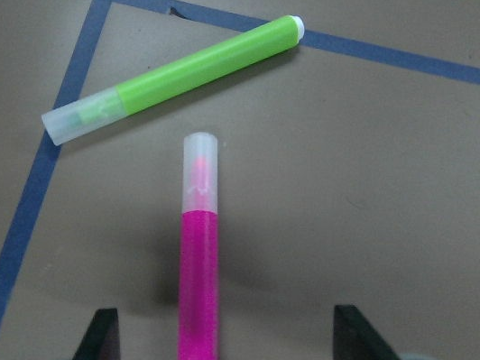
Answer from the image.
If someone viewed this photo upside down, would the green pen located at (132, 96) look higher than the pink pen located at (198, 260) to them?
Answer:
No
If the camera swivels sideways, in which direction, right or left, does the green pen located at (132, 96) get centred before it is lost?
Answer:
Left
